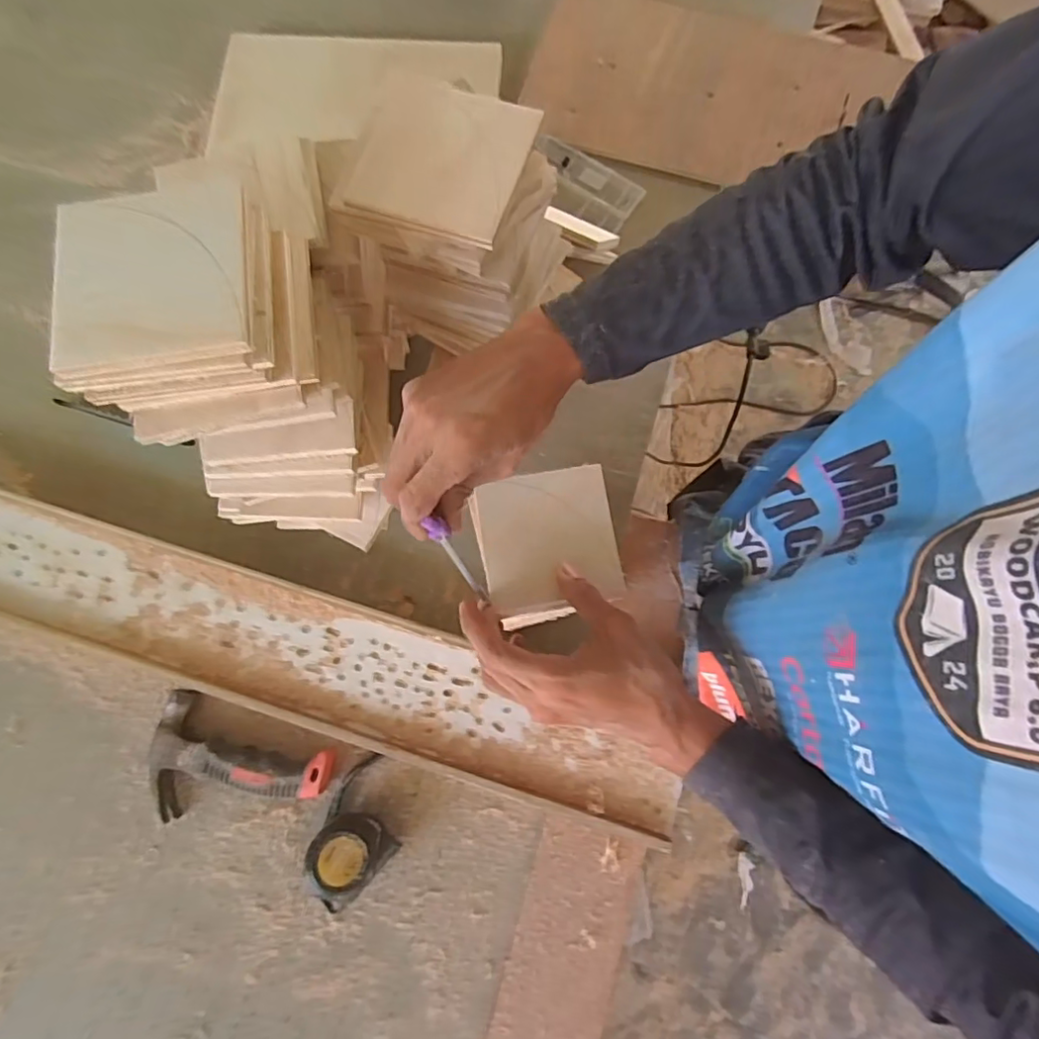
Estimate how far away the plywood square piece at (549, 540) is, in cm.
44.8
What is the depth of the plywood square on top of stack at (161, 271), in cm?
30.9
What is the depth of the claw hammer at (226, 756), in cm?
51.4
